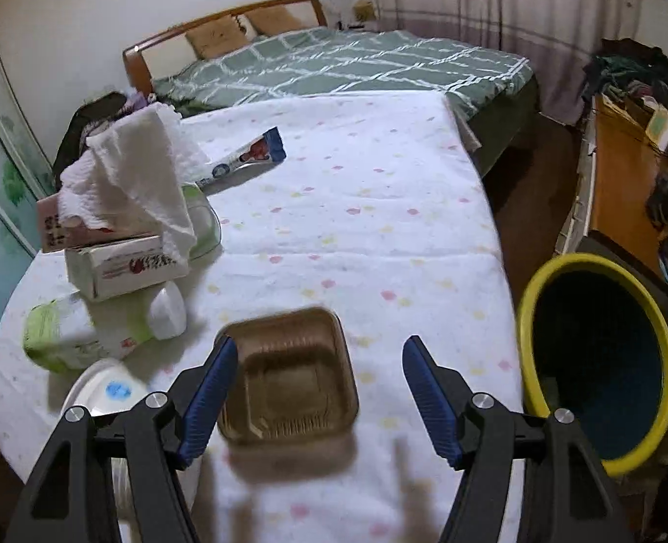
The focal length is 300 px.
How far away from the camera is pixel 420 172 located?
0.28 metres

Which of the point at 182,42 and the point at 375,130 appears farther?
the point at 182,42

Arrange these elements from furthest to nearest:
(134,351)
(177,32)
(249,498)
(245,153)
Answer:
(177,32), (245,153), (134,351), (249,498)

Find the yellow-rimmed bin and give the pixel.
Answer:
(595, 357)

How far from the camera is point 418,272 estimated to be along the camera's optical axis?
0.666 feet

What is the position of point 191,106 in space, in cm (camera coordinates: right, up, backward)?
(-74.6, 87.5, -128.2)

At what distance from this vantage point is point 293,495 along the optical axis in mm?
124

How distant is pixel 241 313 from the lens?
19.9 centimetres

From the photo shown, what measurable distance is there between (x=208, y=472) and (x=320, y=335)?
0.11 metres

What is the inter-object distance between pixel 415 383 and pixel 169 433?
8.1 centimetres

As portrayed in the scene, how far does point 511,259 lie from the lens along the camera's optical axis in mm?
1164

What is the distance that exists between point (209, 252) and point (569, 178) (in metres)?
2.15

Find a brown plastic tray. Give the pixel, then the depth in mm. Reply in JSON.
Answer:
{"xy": [290, 381], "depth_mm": 159}

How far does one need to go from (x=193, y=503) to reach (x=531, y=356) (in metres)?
0.26

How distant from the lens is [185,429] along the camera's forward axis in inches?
2.52

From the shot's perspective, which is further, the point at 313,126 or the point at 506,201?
the point at 506,201

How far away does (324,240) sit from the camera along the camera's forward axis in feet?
0.76

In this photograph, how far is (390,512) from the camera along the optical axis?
0.11 metres

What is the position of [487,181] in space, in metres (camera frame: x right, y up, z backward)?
(0.883, 0.508, -1.500)
